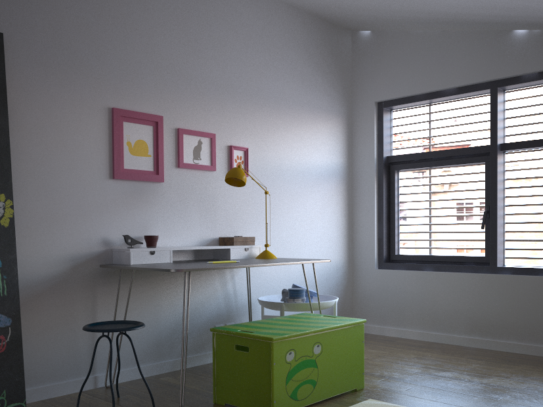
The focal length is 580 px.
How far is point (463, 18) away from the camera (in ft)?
14.5

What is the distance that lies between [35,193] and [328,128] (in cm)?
275

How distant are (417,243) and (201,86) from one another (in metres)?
2.37

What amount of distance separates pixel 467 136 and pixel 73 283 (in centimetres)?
334

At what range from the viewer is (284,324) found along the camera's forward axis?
324cm

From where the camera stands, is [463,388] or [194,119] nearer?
[463,388]

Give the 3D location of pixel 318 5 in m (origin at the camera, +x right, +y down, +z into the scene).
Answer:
(0.38, -1.59, 4.81)

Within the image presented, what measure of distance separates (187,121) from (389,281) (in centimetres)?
233

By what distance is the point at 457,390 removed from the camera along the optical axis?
3317 millimetres

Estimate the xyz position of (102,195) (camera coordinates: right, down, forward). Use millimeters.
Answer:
(-1038, -48, 3609)

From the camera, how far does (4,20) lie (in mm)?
3252

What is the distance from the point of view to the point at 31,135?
3.32 metres

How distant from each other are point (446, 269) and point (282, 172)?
5.27ft

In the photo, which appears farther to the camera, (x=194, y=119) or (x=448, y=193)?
(x=448, y=193)

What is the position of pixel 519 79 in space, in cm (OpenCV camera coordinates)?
(191, -95, 451)

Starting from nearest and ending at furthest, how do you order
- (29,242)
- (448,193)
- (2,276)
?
1. (2,276)
2. (29,242)
3. (448,193)

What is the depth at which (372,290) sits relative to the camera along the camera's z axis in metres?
5.29

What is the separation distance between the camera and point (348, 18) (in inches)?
199

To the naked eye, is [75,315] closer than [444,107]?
Yes

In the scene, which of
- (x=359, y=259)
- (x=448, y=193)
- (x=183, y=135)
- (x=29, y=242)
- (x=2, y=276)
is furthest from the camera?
(x=359, y=259)

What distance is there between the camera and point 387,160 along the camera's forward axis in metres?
5.37

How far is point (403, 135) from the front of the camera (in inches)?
210

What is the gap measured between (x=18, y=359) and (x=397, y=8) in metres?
3.52
